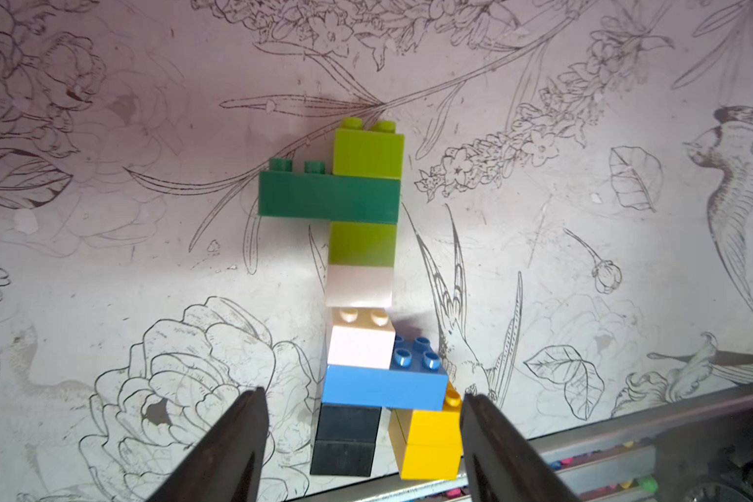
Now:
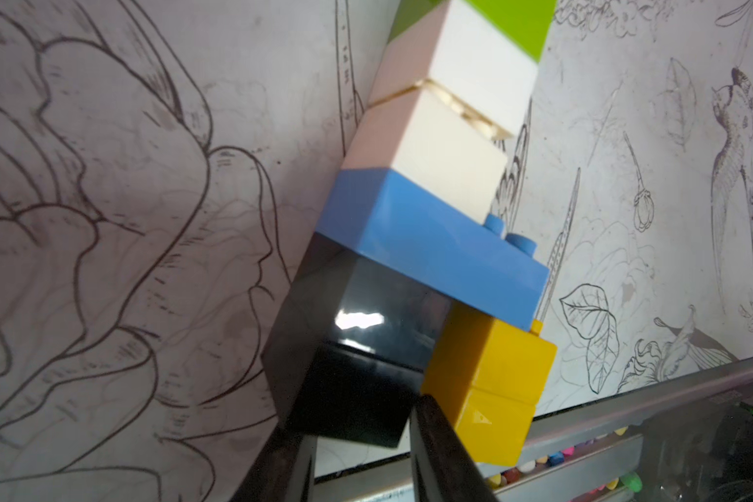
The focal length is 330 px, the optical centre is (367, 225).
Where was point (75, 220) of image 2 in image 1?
[230, 388]
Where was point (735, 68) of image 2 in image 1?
[720, 108]
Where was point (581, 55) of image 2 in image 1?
[500, 197]
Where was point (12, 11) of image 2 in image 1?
[194, 323]
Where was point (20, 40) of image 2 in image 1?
[199, 331]
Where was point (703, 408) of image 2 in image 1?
[737, 422]
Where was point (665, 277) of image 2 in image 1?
[653, 319]
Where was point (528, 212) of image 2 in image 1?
[476, 315]
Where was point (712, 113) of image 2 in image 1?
[690, 163]
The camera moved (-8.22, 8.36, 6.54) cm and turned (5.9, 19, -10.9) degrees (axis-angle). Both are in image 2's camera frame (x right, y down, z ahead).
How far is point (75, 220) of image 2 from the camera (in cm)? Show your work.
Same point in image 1: (230, 388)
Lens distortion: small, but non-square pixels can throw off triangulation
Depth ≈ 7.6 cm
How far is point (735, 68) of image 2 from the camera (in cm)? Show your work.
Same point in image 1: (720, 108)
Lens distortion: small, but non-square pixels can throw off triangulation
Depth ≈ 20.4 cm
